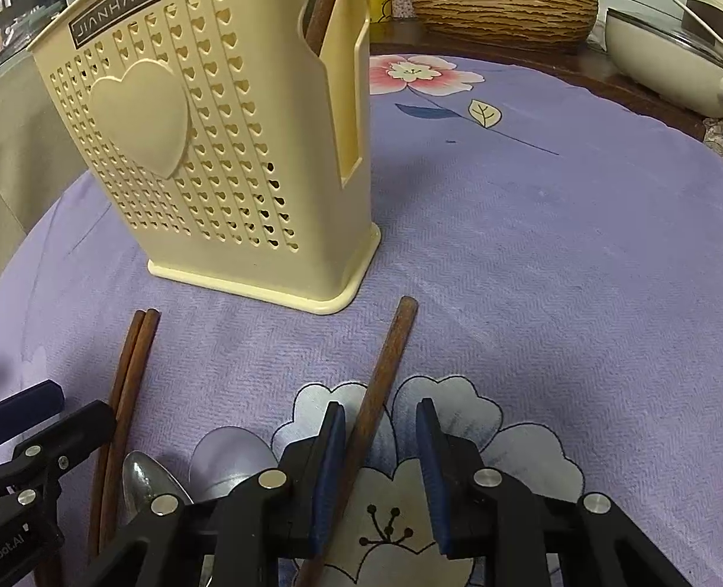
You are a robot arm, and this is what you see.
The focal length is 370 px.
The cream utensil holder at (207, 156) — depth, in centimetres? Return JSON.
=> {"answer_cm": 10.9}
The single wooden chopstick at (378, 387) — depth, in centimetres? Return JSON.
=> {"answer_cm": 13.2}
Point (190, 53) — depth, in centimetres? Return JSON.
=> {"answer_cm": 7.7}
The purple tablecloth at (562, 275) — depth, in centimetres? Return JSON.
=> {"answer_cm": 15.8}
